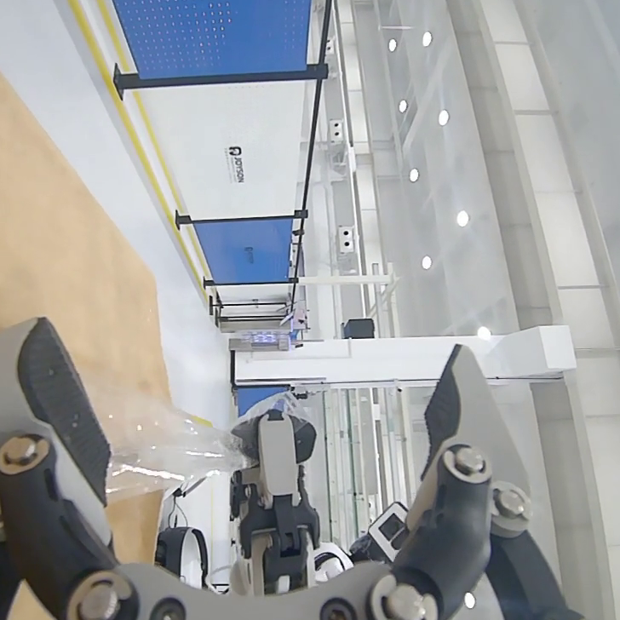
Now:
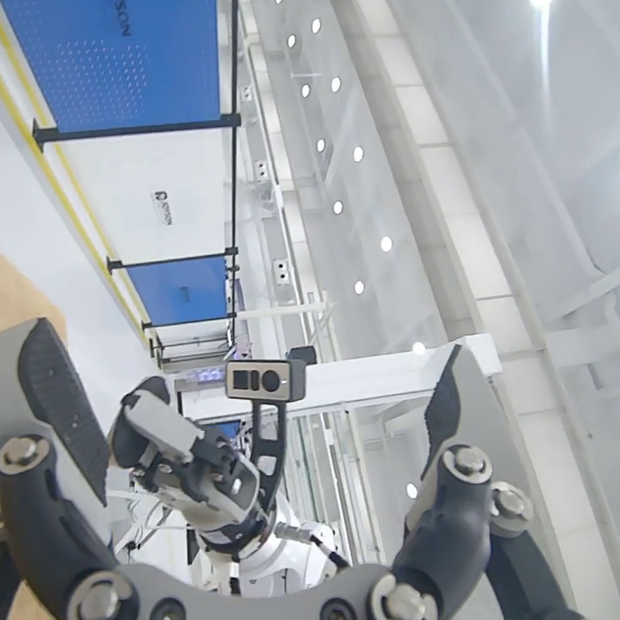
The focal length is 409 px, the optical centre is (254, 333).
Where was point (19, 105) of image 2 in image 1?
[102, 48]
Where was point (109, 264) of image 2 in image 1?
[177, 218]
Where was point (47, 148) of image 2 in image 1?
[126, 95]
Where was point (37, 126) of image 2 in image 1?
[119, 71]
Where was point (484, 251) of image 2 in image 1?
[575, 235]
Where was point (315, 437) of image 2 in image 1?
[362, 410]
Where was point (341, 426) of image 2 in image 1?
[390, 403]
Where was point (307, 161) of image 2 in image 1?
[387, 122]
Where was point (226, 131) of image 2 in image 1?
[310, 84]
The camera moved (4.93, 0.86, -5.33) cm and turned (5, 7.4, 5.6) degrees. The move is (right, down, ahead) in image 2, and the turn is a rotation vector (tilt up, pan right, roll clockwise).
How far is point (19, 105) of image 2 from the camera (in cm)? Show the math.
Same point in image 1: (102, 48)
Lens distortion: too large to triangulate
Depth ≈ 205.4 cm
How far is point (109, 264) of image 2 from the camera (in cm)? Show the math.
Same point in image 1: (177, 218)
Lens distortion: small
Corrected for the turn = (177, 218) rotated by (-5, -7.4, -5.6) degrees = (113, 263)
Parallax in x = 113 − 109 = 4 px, too small to triangulate
Depth ≈ 351.4 cm
